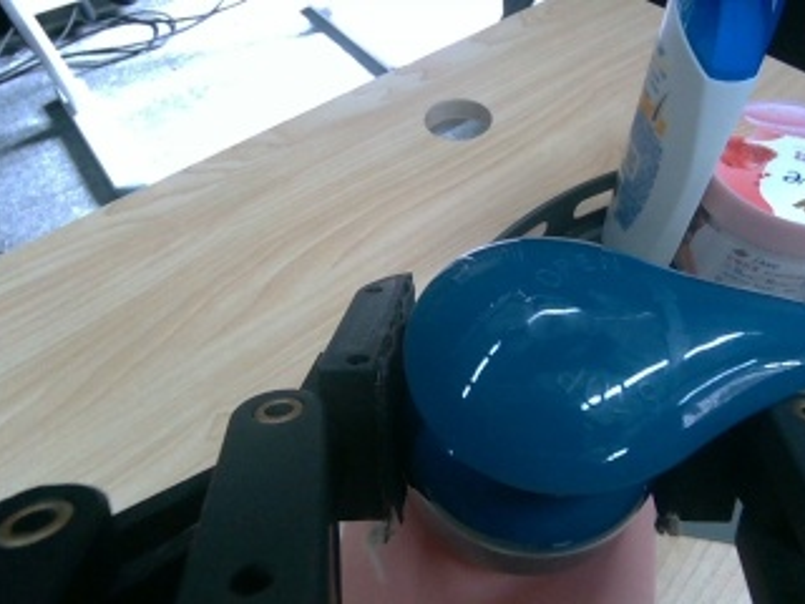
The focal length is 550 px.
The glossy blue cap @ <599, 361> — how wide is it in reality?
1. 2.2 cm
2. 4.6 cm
2

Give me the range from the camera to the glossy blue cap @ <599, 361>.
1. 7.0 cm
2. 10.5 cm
1

